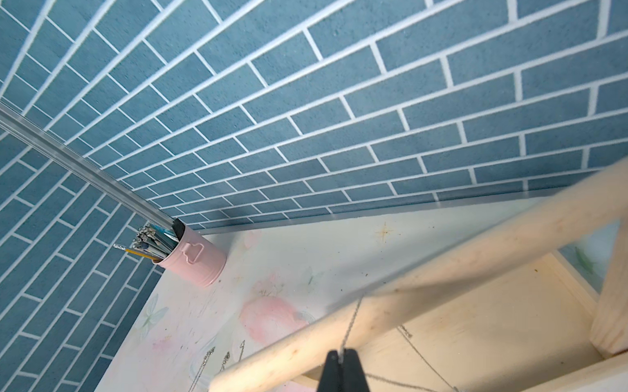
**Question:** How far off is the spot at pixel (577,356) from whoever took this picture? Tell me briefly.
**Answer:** Approximately 240 mm.

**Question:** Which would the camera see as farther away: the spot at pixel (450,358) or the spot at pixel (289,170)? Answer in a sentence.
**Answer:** The spot at pixel (289,170) is farther.

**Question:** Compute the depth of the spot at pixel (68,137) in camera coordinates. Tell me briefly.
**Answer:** Close to 668 mm.

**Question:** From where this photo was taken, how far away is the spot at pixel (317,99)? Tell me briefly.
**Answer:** About 375 mm.

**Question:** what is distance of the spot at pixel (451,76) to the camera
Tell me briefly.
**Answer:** Looks like 296 mm.

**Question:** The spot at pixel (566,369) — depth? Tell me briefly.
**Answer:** Roughly 239 mm from the viewpoint.

